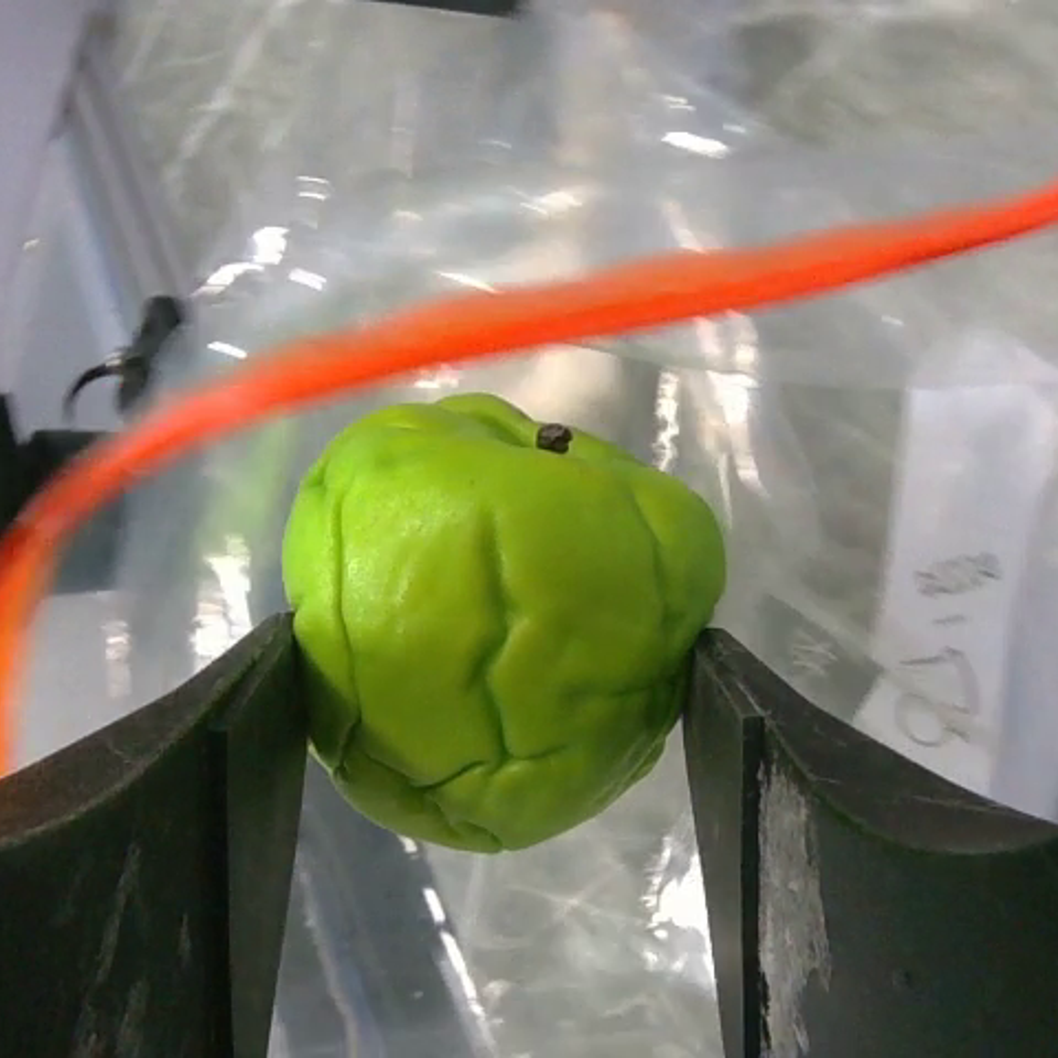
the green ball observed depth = 12 centimetres.
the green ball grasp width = 6 centimetres.
